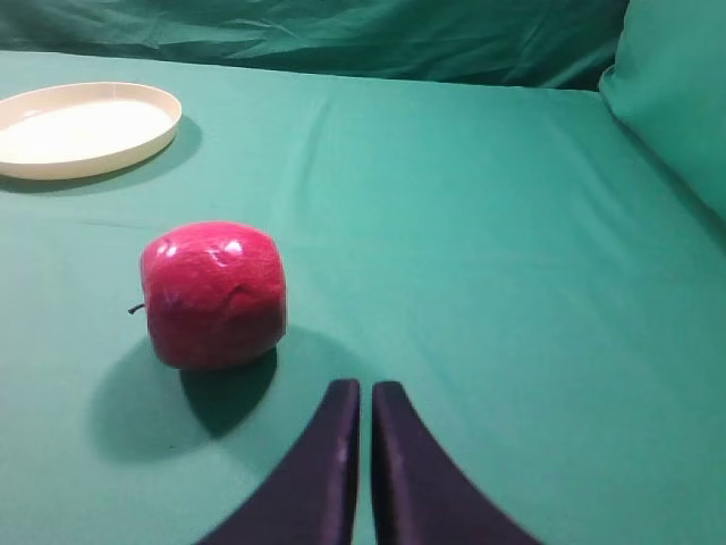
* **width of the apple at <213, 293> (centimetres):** 7
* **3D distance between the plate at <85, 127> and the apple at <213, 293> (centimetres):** 37
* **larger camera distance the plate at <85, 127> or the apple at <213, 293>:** plate
